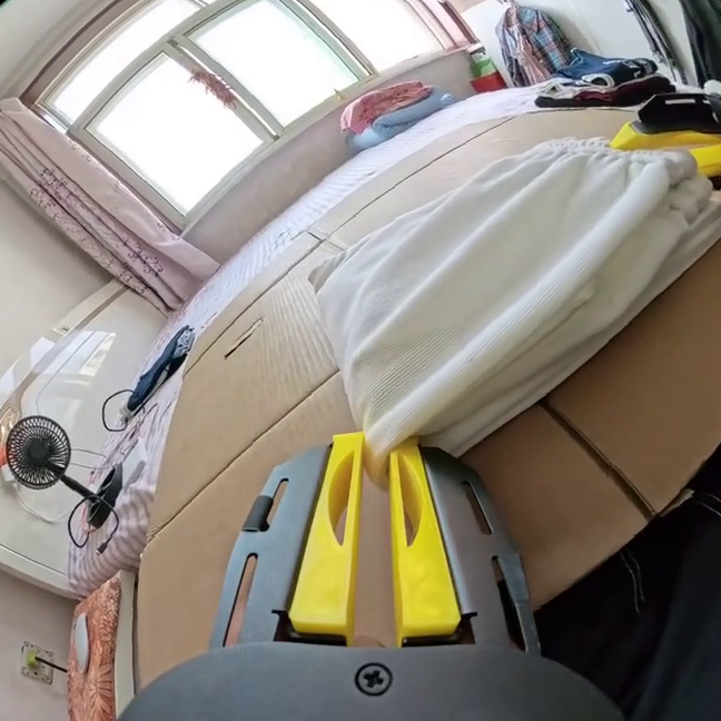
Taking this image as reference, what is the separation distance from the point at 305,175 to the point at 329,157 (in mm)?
311

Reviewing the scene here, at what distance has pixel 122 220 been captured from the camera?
2629 millimetres

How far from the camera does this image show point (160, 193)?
306.9cm

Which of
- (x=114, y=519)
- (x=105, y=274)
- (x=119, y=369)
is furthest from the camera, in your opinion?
(x=105, y=274)

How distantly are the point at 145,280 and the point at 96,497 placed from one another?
9.415ft

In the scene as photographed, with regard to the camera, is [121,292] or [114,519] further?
[121,292]

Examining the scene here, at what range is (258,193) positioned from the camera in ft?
10.131

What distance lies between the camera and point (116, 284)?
2.777 meters

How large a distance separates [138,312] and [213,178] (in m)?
1.701

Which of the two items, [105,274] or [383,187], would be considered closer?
[383,187]

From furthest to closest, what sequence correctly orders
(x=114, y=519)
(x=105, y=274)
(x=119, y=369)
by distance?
(x=105, y=274)
(x=119, y=369)
(x=114, y=519)

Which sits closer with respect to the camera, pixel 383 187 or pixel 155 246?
pixel 383 187

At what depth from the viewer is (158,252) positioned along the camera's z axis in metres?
2.930

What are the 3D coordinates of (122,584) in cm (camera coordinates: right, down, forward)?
(-81.1, 67.9, 67.0)

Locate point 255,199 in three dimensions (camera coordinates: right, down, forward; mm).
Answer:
(-1094, -1762, 3110)

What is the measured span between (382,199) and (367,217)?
113 millimetres

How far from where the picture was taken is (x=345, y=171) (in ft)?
7.583

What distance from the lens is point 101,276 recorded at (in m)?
2.692

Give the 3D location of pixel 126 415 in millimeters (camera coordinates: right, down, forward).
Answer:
(-1357, 241, 1504)

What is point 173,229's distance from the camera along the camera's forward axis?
10.551 feet

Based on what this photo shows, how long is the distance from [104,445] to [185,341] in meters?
0.786

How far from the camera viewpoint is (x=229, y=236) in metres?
3.201

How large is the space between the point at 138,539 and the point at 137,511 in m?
0.091
